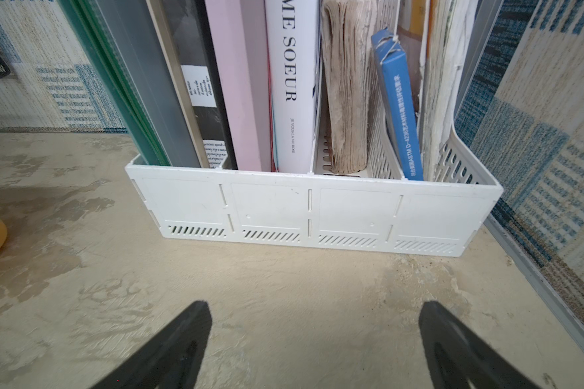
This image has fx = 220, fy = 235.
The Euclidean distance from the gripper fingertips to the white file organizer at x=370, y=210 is 0.129 m.
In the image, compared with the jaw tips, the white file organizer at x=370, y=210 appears higher.
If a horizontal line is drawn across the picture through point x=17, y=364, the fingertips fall above it.
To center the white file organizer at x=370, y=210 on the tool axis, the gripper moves 0.051 m to the right and 0.023 m down.
